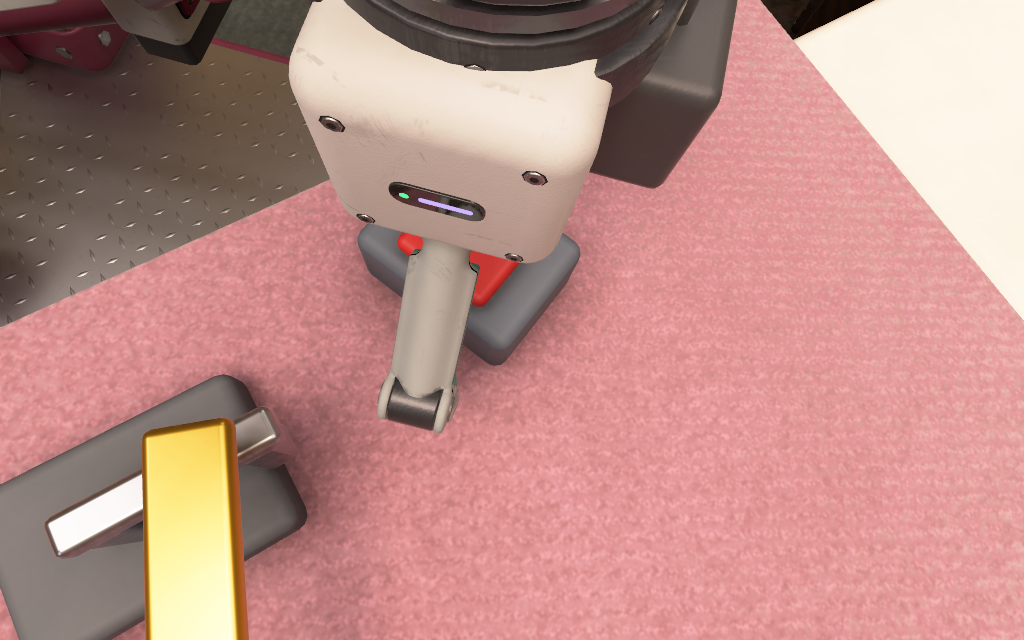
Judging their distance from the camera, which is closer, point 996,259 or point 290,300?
point 290,300

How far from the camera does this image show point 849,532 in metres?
0.26

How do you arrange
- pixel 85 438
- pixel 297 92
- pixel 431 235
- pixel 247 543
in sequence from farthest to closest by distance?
pixel 85 438, pixel 247 543, pixel 431 235, pixel 297 92

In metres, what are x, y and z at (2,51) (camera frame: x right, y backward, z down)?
(-0.708, -0.808, -0.373)

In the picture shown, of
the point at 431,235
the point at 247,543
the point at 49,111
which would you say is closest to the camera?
the point at 431,235

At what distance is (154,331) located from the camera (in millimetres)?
254

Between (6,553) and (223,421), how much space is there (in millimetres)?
122

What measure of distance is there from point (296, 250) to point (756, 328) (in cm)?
22.1

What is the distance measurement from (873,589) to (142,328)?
33.6cm

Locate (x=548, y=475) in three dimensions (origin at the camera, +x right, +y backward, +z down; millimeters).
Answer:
(16, -251, 67)

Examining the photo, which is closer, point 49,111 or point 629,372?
point 629,372

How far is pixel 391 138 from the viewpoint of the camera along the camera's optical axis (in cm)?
9.4

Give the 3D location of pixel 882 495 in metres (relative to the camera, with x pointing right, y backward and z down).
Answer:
(0.167, -0.262, 0.079)

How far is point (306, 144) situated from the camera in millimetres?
860

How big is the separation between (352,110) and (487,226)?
36mm

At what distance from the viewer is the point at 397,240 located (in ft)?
0.77

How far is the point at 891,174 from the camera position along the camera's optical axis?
31.3cm

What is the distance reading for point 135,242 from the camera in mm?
794

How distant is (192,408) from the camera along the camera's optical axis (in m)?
0.23

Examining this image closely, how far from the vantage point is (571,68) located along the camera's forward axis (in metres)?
0.09

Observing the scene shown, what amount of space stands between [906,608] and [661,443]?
0.405ft

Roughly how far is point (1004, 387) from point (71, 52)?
1.09 meters

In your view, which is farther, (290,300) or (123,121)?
(123,121)
